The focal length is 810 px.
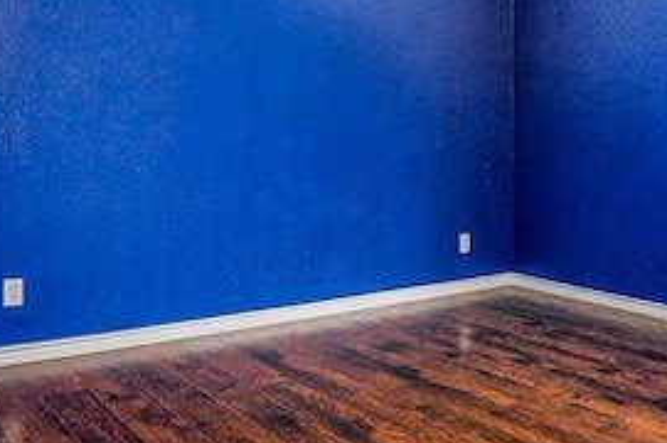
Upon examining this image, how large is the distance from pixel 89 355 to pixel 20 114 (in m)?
1.20

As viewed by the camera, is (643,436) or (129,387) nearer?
(643,436)

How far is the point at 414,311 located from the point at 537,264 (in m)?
1.12

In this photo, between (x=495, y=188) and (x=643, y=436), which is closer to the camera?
(x=643, y=436)

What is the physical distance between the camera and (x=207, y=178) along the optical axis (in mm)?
4517

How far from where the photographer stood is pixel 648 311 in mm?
4842

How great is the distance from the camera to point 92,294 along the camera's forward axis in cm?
426

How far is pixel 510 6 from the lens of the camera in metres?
5.62

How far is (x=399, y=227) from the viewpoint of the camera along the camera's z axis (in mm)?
5267

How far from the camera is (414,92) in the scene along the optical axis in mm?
5236

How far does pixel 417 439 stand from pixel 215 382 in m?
1.07

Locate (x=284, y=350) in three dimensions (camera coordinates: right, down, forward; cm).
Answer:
(-22, 62, 422)

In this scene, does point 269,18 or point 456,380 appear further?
point 269,18

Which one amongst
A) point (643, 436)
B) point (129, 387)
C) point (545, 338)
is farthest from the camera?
point (545, 338)

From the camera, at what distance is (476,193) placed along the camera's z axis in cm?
560

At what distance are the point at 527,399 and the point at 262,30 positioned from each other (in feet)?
8.11

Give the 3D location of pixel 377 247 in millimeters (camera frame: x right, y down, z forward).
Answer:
(294, 150, 5188)

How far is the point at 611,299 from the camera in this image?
16.7 ft

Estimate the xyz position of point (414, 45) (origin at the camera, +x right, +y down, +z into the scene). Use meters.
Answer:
(0.53, -1.15, 5.19)

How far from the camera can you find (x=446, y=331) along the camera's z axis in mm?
4575

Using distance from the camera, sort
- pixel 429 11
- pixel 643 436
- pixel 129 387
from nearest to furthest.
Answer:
pixel 643 436
pixel 129 387
pixel 429 11

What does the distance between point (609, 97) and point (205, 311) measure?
2753mm

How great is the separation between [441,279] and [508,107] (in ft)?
4.33
